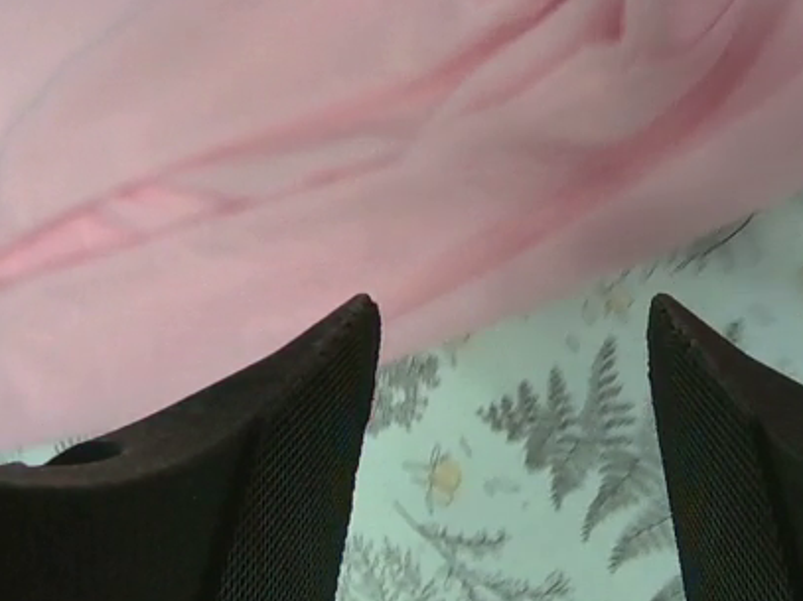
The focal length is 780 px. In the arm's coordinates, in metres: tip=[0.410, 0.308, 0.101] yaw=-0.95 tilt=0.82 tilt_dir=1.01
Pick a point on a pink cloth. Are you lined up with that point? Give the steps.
Pink cloth: at (440, 22)
Going straight down, the gripper lands at: (608, 251)
Gap right in the picture ≈ -0.057 m
Gap up in the picture ≈ 0.065 m
Picture right, in the arm's axes = (cos(yaw), sin(yaw)) = (cos(-0.95), sin(-0.95)) = (0.582, -0.813)
Picture up, in the arm's axes = (-sin(yaw), cos(yaw)) = (0.813, 0.582)
Move = gap right × picture right + gap up × picture up = -0.057 × (0.582, -0.813) + 0.065 × (0.813, 0.582) = (0.020, 0.084) m
Target = tip + move = (0.410, 0.308) + (0.020, 0.084) = (0.430, 0.392) m
Length of the move = √(0.020² + 0.084²) = 0.086 m
Lined up (within 0.02 m)? 0.086 ≥ 0.02, so no
